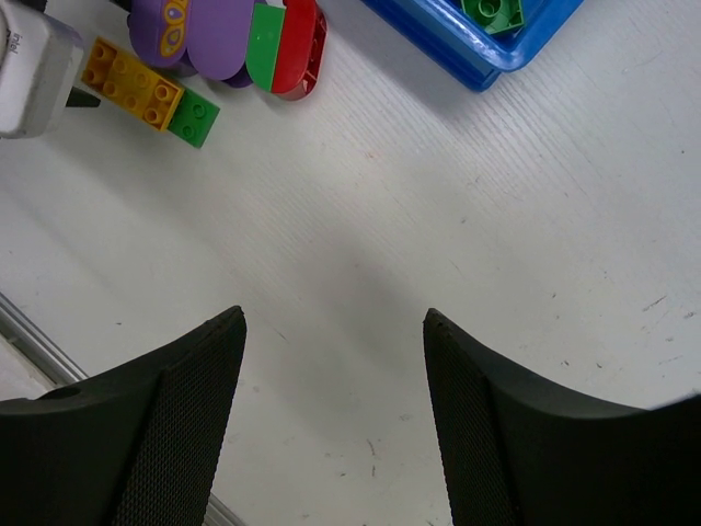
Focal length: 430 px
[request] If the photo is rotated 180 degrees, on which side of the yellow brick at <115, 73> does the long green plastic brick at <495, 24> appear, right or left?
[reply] Left.
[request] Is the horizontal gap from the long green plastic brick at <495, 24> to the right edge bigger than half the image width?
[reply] No.
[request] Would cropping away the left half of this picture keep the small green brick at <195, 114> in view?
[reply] No.
